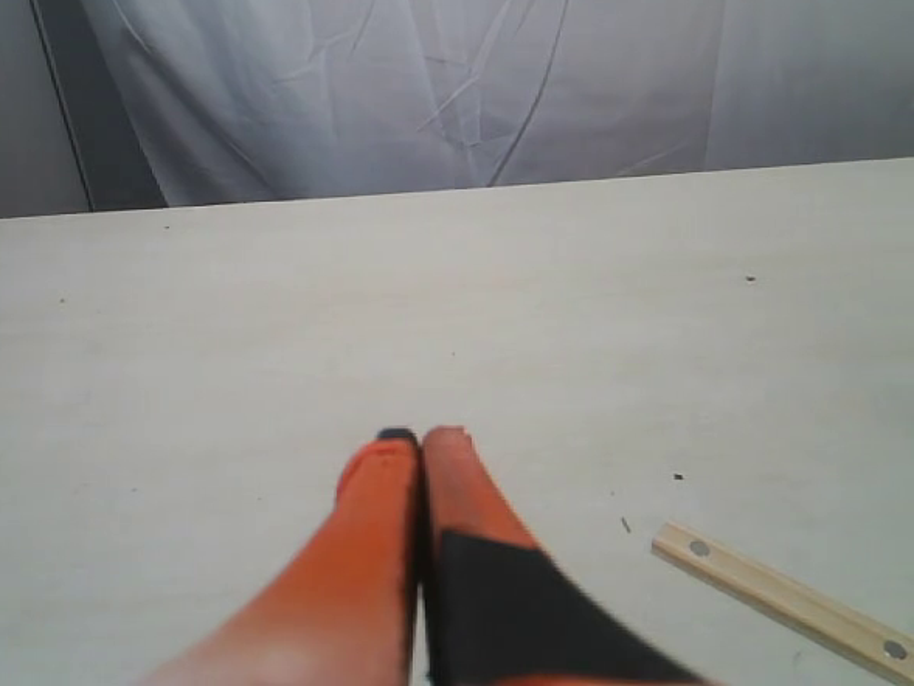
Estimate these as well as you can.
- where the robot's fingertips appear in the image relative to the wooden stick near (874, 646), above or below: above
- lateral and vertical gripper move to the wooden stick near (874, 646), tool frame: right 175 millimeters; down 164 millimeters
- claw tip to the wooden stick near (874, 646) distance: 270 millimeters
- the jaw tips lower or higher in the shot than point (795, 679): higher
